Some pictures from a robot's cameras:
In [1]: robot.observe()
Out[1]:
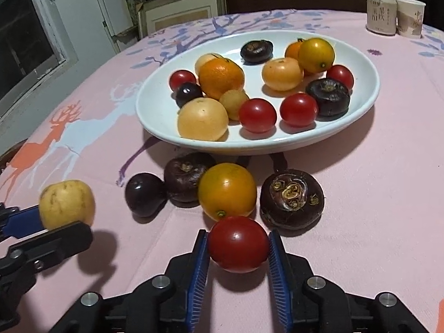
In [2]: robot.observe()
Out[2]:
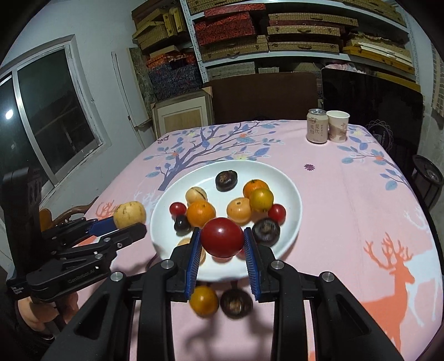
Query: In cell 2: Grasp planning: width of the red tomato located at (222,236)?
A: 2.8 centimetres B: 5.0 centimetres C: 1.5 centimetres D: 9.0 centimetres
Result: A
